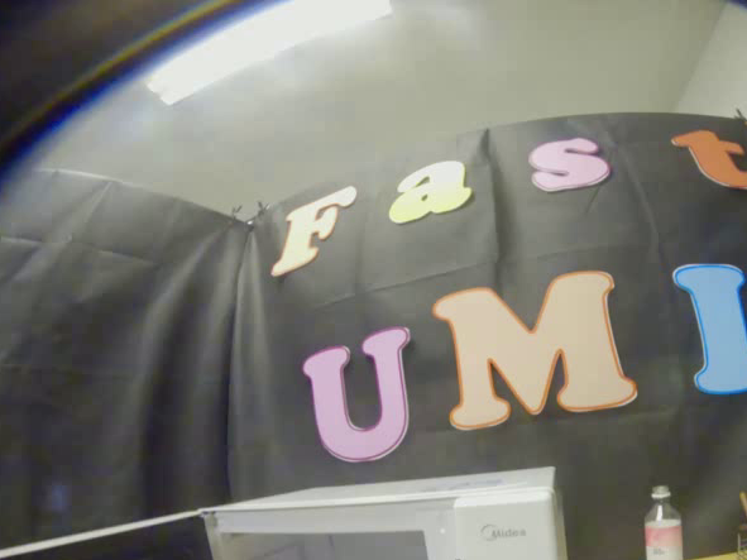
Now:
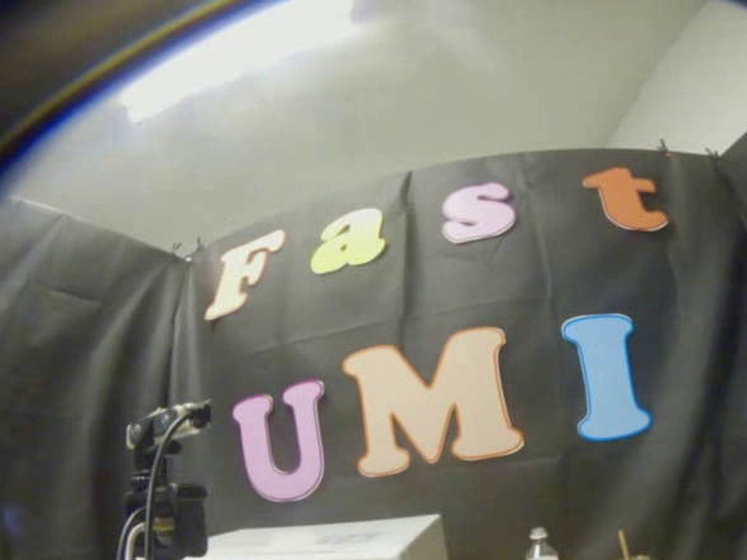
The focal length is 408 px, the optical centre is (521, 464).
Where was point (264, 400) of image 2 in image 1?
[340, 351]
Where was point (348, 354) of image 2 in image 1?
[439, 297]
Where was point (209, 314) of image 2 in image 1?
[275, 270]
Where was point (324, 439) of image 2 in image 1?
[409, 390]
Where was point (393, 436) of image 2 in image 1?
[491, 385]
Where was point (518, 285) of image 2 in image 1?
[621, 232]
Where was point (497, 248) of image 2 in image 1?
[594, 197]
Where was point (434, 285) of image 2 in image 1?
[529, 230]
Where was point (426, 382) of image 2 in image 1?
[528, 326]
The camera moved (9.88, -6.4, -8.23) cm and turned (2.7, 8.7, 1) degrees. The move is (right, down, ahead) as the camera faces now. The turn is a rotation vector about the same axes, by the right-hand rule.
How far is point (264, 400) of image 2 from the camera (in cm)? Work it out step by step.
In image 1: (340, 351)
Lens distortion: too large to triangulate
Depth by eye ≈ 86.9 cm
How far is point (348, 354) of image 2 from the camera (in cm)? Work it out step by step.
In image 1: (439, 297)
Lens distortion: too large to triangulate
Depth by eye ≈ 85.0 cm
